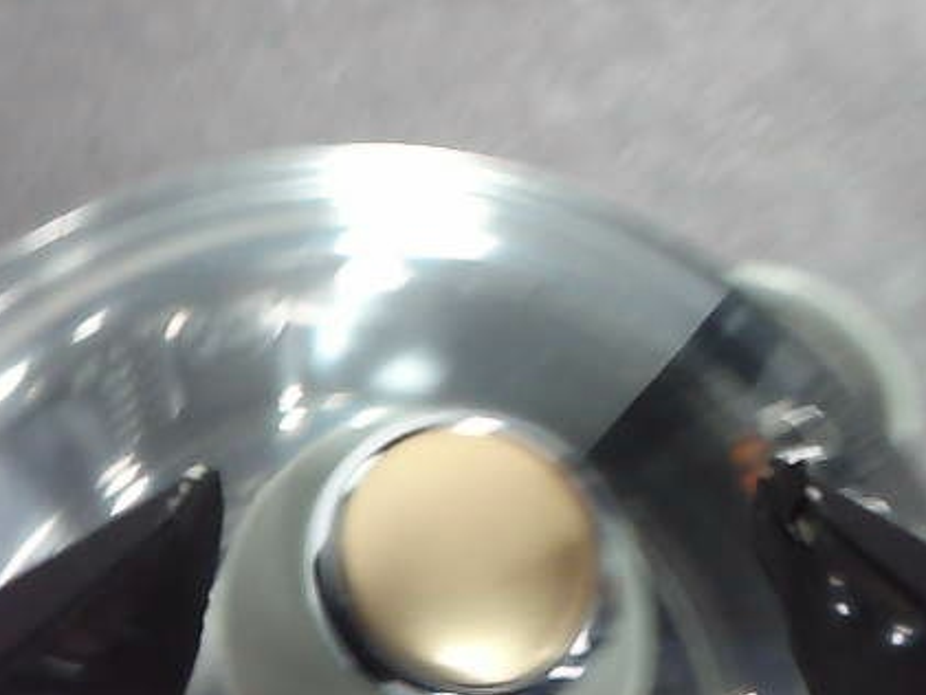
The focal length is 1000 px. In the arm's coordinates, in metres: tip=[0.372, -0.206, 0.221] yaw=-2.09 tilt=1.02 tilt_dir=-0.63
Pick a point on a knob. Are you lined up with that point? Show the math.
Knob: at (458, 590)
Spot straight below the gripper: (472, 544)
Gap right in the image ≈ -0.002 m
Gap up in the image ≈ -0.007 m
Image right, in the arm's axes = (cos(yaw), sin(yaw)) = (cos(-2.09), sin(-2.09)) = (-0.496, -0.868)
Image up, in the arm's axes = (-sin(yaw), cos(yaw)) = (0.868, -0.496)
Move = gap right · image right + gap up · image up = -0.002 · (-0.496, -0.868) + (-0.007) · (0.868, -0.496) = (-0.005, 0.005) m
New position = tip + move = (0.372, -0.206) + (-0.005, 0.005) = (0.367, -0.201) m
Distance to move = √((-0.005)² + 0.005²) = 0.007 m
Lined up (within 0.02 m)? 0.007 < 0.02, so yes
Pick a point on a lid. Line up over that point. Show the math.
Lid: at (214, 339)
Spot straight below the gripper: (472, 544)
Gap right in the image ≈ -0.052 m
Gap up in the image ≈ 0.076 m
Image right, in the arm's axes = (cos(yaw), sin(yaw)) = (cos(-2.09), sin(-2.09)) = (-0.496, -0.868)
Image up, in the arm's axes = (-sin(yaw), cos(yaw)) = (0.868, -0.496)
Move = gap right · image right + gap up · image up = -0.052 · (-0.496, -0.868) + 0.076 · (0.868, -0.496) = (0.092, 0.007) m
New position = tip + move = (0.372, -0.206) + (0.092, 0.007) = (0.464, -0.199) m
Distance to move = √(0.092² + 0.007²) = 0.092 m
Lined up before moving (within 0.02 m)? 0.092 ≥ 0.02, so no
